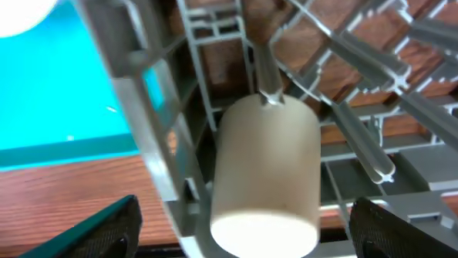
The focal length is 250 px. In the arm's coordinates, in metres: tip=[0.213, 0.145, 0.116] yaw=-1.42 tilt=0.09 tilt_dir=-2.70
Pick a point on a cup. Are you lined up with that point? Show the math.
Cup: pixel (265, 165)
Spot straight below the gripper: (242, 139)
Gap right in the picture ≈ 0.011 m
Gap up in the picture ≈ -0.006 m
Picture right, in the arm's axes = (cos(yaw), sin(yaw)) = (cos(-1.42), sin(-1.42)) = (0.150, -0.989)
Picture up, in the arm's axes = (-sin(yaw), cos(yaw)) = (0.989, 0.150)
Move = gap right × picture right + gap up × picture up = 0.011 × (0.150, -0.989) + (-0.006) × (0.989, 0.150) = (-0.004, -0.012) m
New position = tip + move = (0.213, 0.145) + (-0.004, -0.012) = (0.209, 0.133) m
Length of the move = √((-0.004)² + (-0.012)²) = 0.013 m
Lined up (within 0.02 m)? 0.013 < 0.02, so yes
